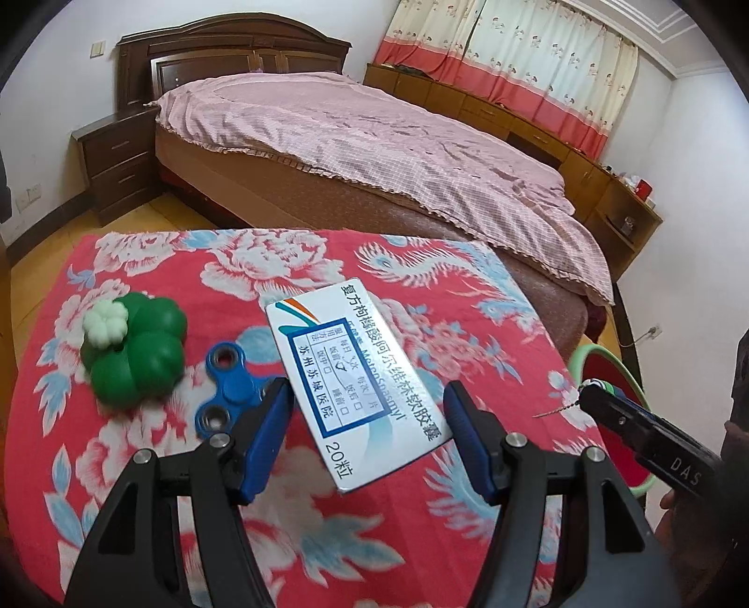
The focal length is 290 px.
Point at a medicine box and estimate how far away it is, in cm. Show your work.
Location: (356, 374)
Endpoints: (297, 403), (406, 356)
Apparent size = sqrt((406 - 297)^2 + (403 - 356)^2) = 119 px
Actual size ≈ 4.8 cm
Distance = focal length * actual size / apparent size = 290 * 4.8 / 119 = 11.7 cm
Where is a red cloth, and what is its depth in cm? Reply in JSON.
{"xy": [422, 281], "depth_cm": 29.7}
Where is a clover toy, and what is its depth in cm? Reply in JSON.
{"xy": [136, 356], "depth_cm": 13.8}
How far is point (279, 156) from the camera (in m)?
0.71
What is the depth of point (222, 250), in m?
0.26
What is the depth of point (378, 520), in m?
0.14
